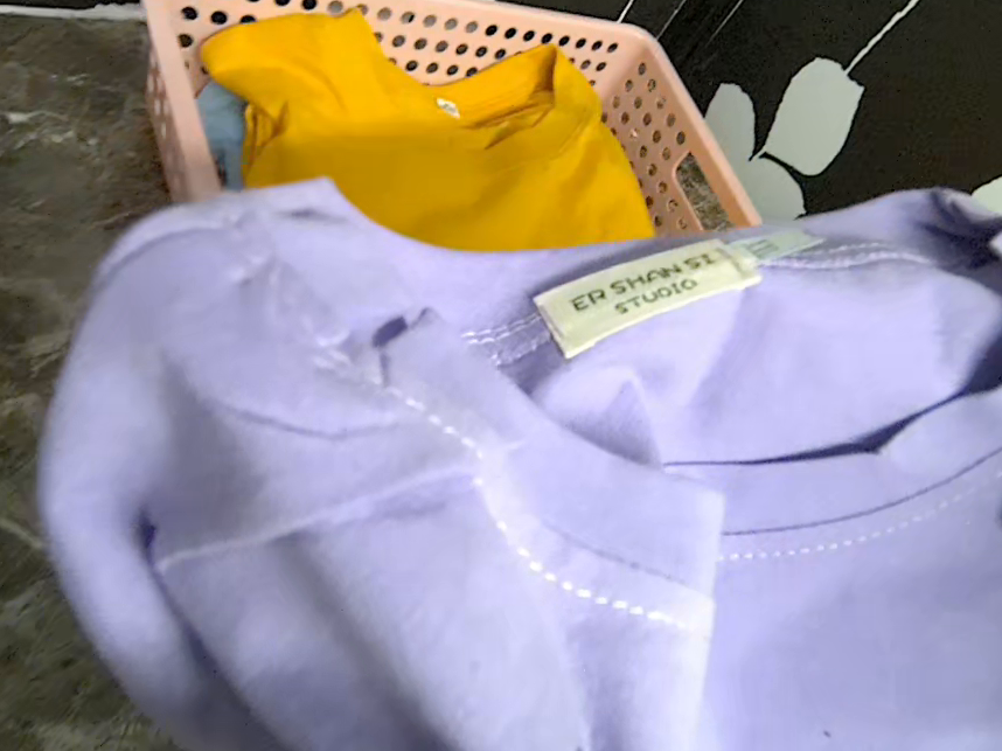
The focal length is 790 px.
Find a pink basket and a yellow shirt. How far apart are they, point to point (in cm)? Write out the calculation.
Pink basket: at (450, 36), depth ≈ 48.1 cm
Yellow shirt: at (481, 162), depth ≈ 43.8 cm
Gap in the image plane ≈ 8.4 cm
Depth gap = 48.1 − 43.8 = 4.3 cm
Distance = √(gap in the image plane² + depth gap²) = √(8.4² + 4.3²) = 9.4 cm
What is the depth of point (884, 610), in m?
0.16
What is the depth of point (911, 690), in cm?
15.7
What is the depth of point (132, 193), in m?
0.39
